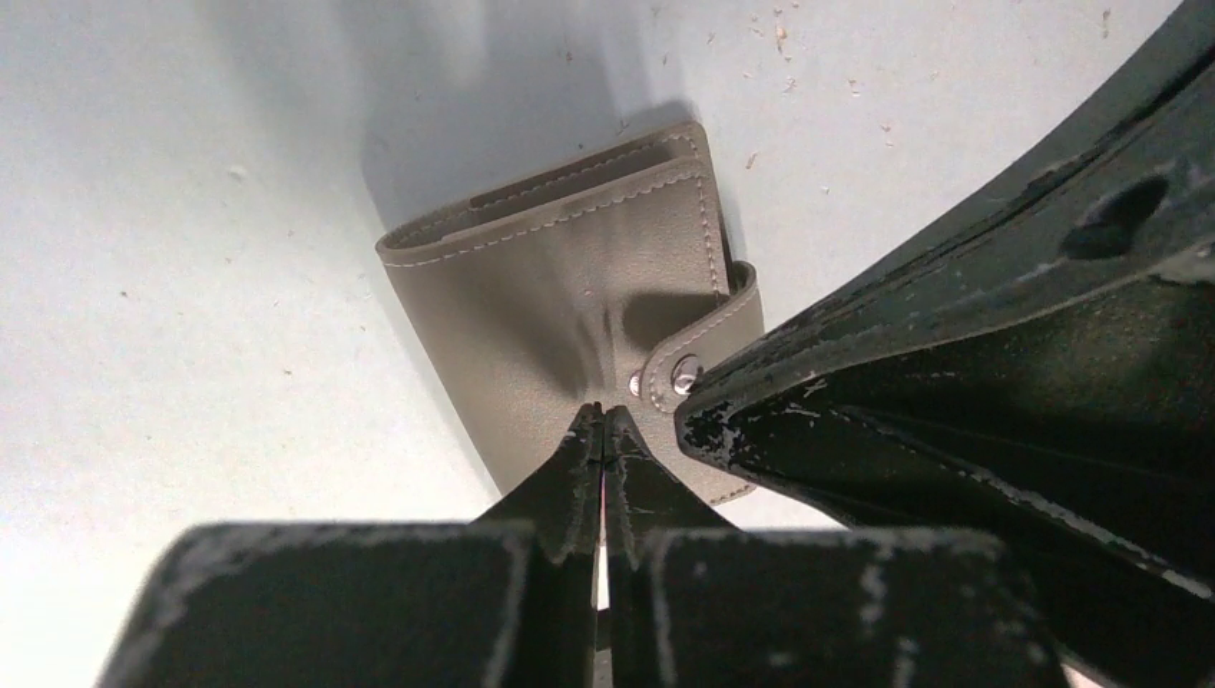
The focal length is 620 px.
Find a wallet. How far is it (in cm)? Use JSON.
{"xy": [575, 293], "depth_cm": 14.1}
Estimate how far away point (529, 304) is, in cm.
13.9
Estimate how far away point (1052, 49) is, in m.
0.17
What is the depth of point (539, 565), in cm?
4.0
